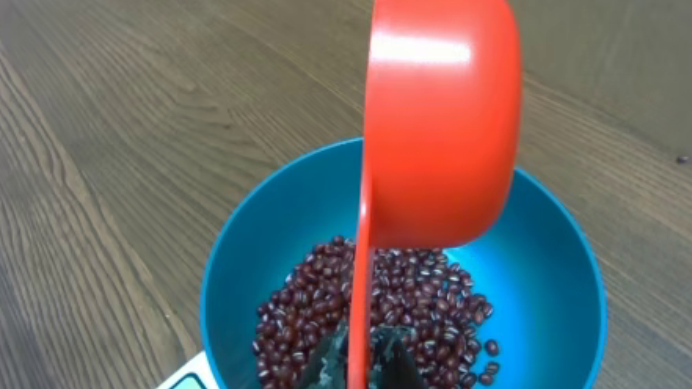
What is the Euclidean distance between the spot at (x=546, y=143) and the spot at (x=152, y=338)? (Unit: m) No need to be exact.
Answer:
0.33m
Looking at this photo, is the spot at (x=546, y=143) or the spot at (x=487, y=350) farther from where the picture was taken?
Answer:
The spot at (x=546, y=143)
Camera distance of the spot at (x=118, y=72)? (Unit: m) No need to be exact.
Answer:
0.50m
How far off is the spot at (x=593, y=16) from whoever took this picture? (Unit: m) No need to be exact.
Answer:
0.40m
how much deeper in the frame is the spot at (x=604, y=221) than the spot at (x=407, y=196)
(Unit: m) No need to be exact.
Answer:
0.26m
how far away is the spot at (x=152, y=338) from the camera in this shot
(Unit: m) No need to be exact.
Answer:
0.32m
